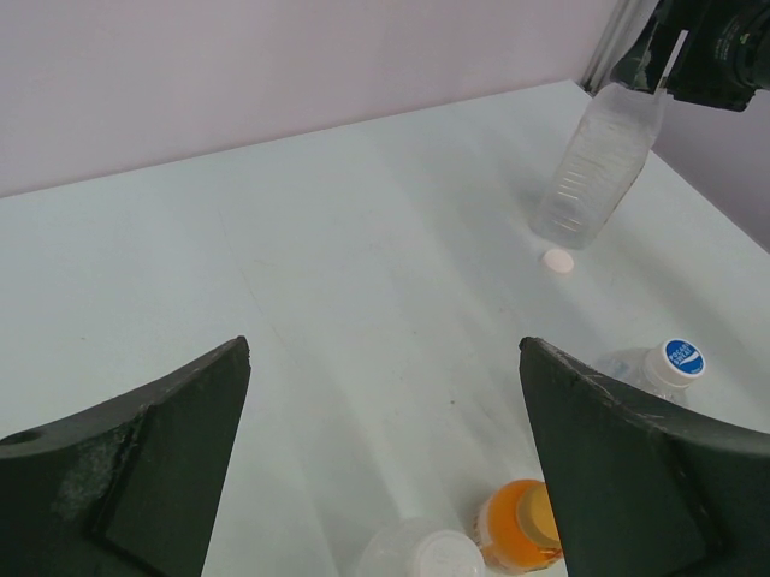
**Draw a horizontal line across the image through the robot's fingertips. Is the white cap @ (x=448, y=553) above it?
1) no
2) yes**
1) no

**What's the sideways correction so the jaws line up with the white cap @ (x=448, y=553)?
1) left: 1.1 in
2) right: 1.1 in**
2) right: 1.1 in

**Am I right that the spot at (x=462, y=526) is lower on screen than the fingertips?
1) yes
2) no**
1) yes

